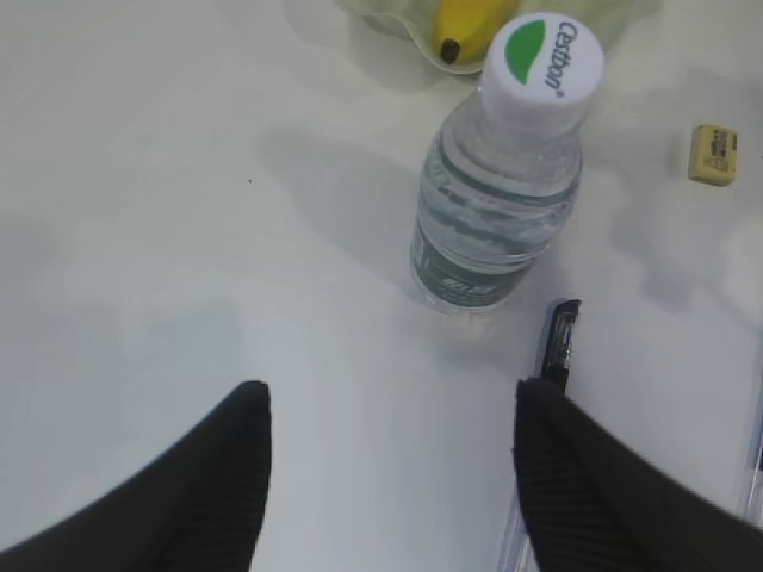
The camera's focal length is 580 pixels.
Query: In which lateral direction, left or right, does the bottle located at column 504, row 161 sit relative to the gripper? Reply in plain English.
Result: To grasp the bottle located at column 504, row 161, the jaws have to slide right.
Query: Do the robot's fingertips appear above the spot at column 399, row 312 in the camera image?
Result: No.
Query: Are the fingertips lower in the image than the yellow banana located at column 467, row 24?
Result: Yes.
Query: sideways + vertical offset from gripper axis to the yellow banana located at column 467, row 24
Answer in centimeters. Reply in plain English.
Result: To line the gripper up with the yellow banana located at column 467, row 24 in its own frame, it should move 4.1 cm right and 8.0 cm up.
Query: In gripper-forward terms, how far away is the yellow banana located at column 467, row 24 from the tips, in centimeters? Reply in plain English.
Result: The gripper's remaining advance to be level with the yellow banana located at column 467, row 24 is 23.4 cm.
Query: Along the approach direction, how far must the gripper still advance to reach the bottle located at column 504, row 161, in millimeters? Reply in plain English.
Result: In the pointing direction, the distance still to close between the jaws and the bottle located at column 504, row 161 is 83 mm.
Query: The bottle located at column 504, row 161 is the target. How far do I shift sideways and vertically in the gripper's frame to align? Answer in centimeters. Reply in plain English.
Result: The alignment correction needed for the bottle located at column 504, row 161 in gripper coordinates is 3.5 cm right and 3.8 cm up.
